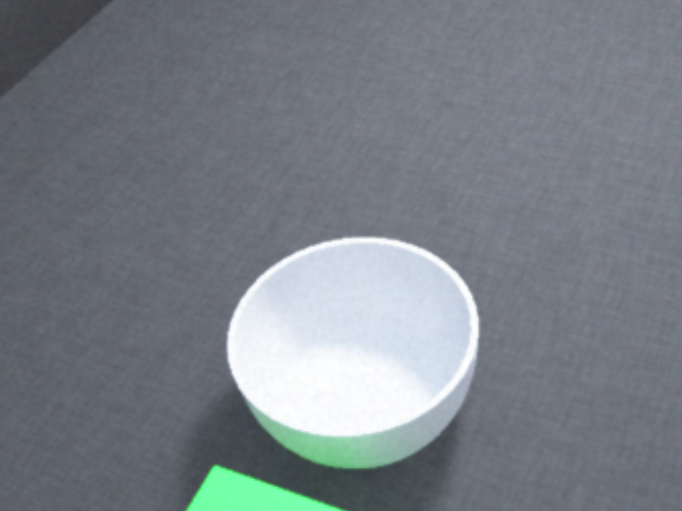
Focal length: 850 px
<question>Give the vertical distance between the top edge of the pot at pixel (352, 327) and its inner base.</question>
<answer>5.0 cm</answer>
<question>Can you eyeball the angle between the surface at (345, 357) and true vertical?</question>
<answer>90°</answer>
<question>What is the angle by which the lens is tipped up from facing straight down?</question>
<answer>44°</answer>
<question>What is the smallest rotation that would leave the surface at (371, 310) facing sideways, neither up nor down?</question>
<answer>29°</answer>
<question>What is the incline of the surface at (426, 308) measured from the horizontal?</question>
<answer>70°</answer>
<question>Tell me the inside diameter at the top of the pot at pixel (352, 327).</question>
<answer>10.8 cm</answer>
